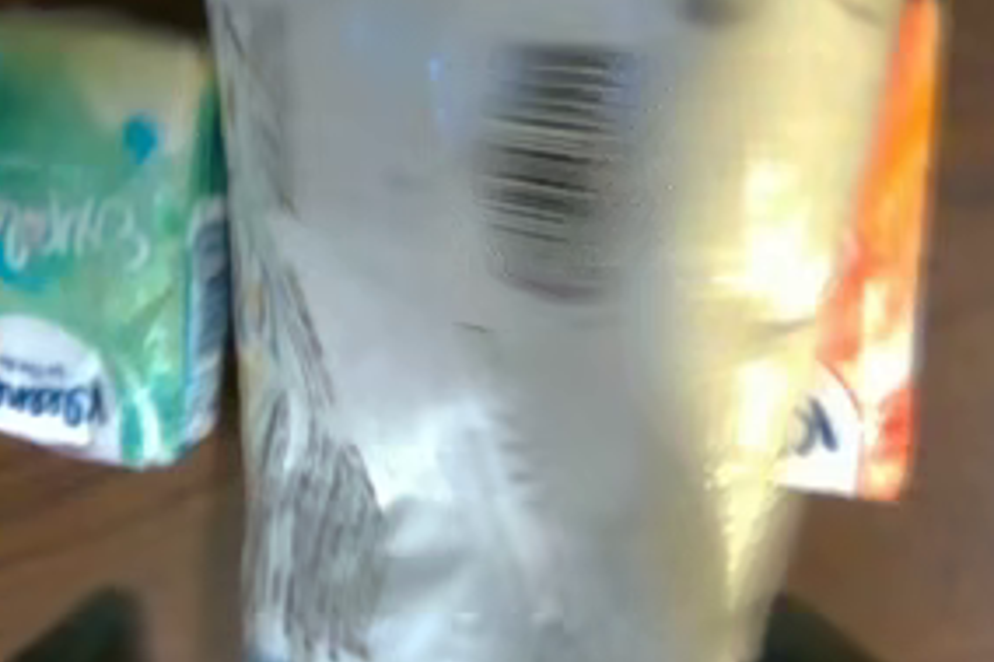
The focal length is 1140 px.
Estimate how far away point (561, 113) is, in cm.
13.3
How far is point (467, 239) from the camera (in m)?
0.14
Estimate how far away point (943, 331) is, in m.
0.18
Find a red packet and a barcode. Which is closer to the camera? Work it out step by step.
Red packet: at (859, 415), depth ≈ 16.4 cm
Barcode: at (558, 131), depth ≈ 13.4 cm
Comparison: 13.4 < 16.4
Closer: barcode
